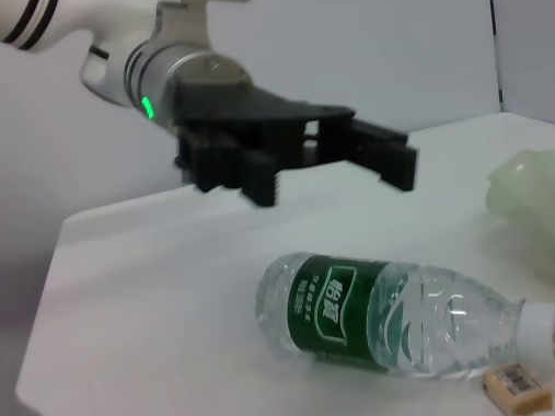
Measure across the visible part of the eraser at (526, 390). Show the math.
Real size ≈ 3.4 cm
Edges: (484, 390), (550, 390)
Apparent size = 550 - 484 = 66 px
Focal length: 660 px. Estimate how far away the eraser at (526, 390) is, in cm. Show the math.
Distance from the camera = focal length × real size / apparent size = 660 × 3.4 / 66 = 34.0 cm
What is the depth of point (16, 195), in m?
0.80
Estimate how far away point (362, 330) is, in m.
0.36
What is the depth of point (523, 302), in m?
0.35
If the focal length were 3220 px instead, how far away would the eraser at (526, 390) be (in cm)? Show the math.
Distance from the camera = focal length × real size / apparent size = 3220 × 3.4 / 66 = 165.9 cm
